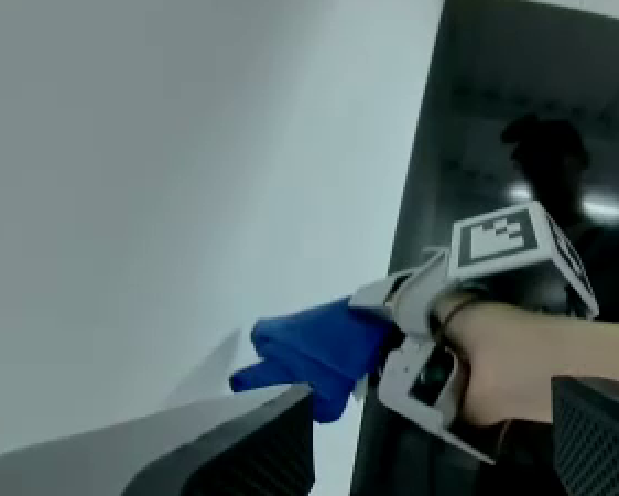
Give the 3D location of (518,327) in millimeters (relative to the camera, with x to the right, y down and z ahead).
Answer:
(107, 46, 152)

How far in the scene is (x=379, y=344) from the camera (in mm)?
262

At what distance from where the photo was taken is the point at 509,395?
141 millimetres

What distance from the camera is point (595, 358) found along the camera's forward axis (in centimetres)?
11.8

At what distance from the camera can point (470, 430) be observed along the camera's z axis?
0.160 m

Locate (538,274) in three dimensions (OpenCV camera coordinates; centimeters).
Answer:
(12.5, 1.8, 15.5)

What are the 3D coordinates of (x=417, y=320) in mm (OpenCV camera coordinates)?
(61, 44, 190)

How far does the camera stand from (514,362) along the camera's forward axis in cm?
14.4

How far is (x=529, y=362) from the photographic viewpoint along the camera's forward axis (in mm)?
138

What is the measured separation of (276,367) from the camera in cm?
26.6

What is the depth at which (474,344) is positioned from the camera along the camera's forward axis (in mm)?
165

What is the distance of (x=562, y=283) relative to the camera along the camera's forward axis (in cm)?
15.0
